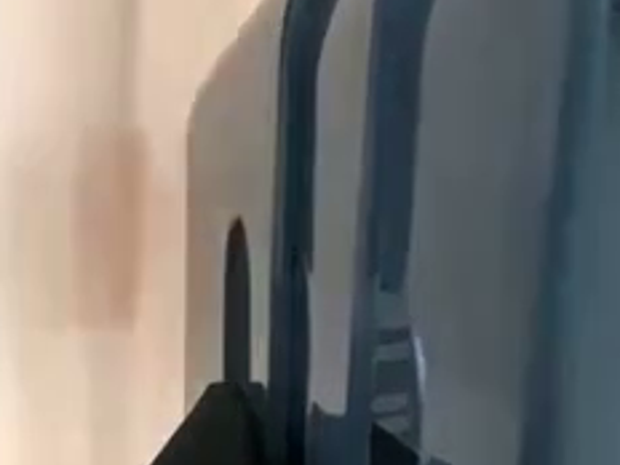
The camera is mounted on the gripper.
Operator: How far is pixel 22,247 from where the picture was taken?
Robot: approx. 12.1 in
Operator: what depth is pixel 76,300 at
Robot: approx. 12.4 in
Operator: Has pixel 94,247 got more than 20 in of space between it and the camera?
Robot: no
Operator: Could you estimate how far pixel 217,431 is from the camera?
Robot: approx. 3.5 in
